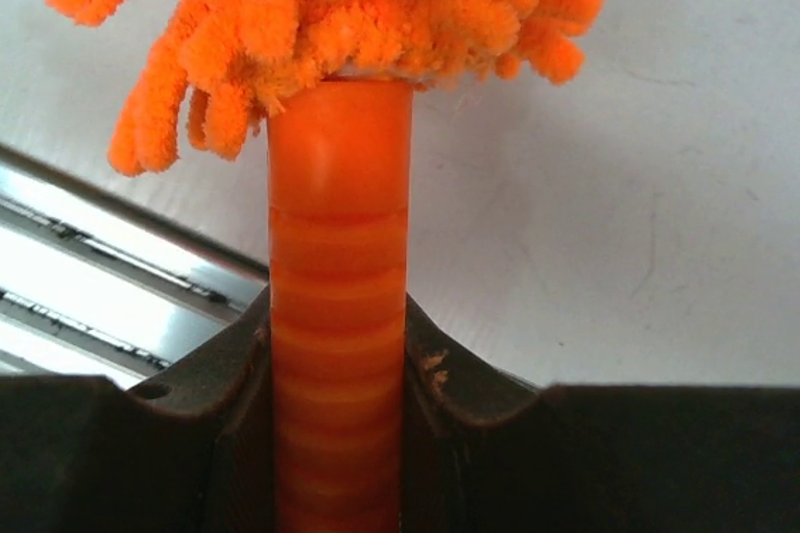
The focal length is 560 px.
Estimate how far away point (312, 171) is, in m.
0.090
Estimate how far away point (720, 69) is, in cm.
18.4
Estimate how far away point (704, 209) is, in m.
0.191
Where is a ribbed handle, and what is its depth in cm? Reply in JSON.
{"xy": [340, 138], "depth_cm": 8.8}
